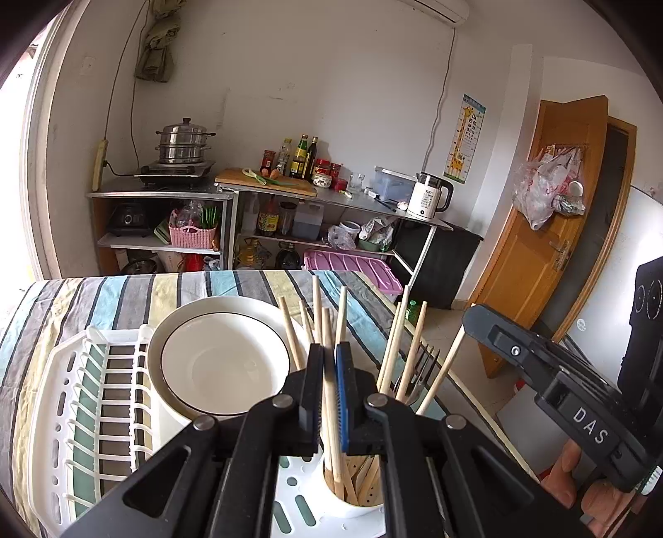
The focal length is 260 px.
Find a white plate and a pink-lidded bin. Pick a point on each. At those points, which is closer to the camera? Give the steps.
White plate: at (224, 361), depth ≈ 22.7 cm
Pink-lidded bin: at (325, 260), depth ≈ 145.2 cm
Comparison: 22.7 < 145.2
Answer: white plate
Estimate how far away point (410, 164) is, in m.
1.483
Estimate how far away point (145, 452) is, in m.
0.148
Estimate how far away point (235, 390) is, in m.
0.206
